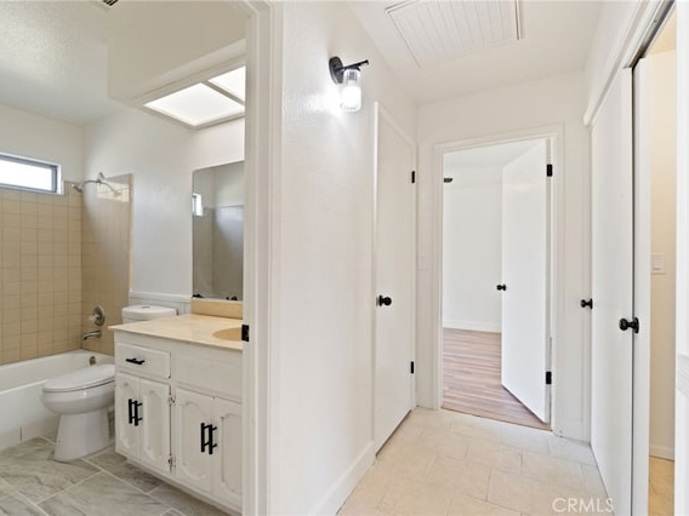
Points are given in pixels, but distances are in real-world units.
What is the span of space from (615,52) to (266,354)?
1.85m

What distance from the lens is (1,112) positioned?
8.86 ft

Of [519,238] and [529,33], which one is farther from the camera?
[519,238]

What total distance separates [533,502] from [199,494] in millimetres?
1607

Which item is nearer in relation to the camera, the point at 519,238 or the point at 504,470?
the point at 504,470

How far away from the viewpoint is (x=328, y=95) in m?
1.52

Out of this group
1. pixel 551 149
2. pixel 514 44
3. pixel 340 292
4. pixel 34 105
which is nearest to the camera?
pixel 340 292

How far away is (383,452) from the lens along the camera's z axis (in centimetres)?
207

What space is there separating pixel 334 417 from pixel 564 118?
239 cm

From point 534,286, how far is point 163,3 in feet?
9.72

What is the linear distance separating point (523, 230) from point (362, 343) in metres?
1.80

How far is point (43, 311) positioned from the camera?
2.89 meters

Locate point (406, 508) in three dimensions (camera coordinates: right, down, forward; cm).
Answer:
(29, 118, 161)

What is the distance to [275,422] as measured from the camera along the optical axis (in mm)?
1198

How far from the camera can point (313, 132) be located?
55.9 inches

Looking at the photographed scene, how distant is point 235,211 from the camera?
2.29 meters

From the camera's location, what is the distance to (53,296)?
9.72ft

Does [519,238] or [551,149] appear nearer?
[551,149]

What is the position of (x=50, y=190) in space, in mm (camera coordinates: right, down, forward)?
(-2708, -619, 3037)

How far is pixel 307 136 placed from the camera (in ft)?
4.52

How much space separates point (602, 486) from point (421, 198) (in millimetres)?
2037

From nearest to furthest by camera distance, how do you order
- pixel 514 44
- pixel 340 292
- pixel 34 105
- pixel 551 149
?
pixel 340 292 < pixel 514 44 < pixel 551 149 < pixel 34 105

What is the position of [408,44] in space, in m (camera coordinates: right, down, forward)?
(0.37, -1.24, 1.97)
